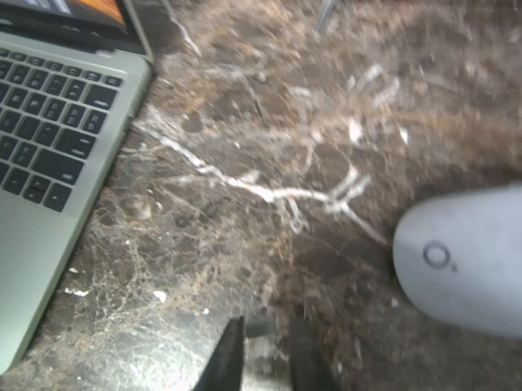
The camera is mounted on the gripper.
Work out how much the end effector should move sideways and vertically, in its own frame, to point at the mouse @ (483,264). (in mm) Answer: 96 millimetres right, 21 millimetres up
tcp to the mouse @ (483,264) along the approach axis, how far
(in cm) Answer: roughly 1.3 centimetres
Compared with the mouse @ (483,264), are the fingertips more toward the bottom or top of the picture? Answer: bottom
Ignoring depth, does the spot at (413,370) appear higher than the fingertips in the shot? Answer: no
